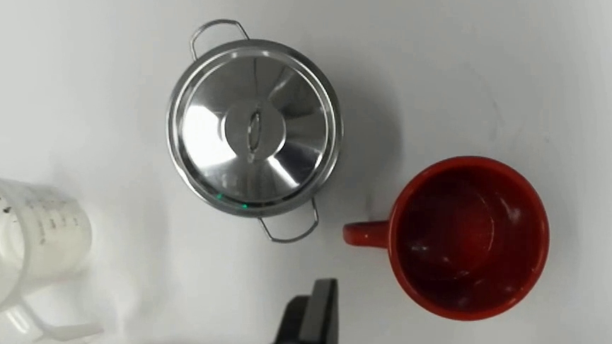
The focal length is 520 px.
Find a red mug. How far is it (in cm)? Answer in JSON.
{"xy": [470, 240], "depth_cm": 36.4}
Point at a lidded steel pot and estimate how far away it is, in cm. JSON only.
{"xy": [255, 129], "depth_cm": 29.3}
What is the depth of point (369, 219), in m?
0.366
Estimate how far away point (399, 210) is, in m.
0.277
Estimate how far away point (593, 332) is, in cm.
37.8
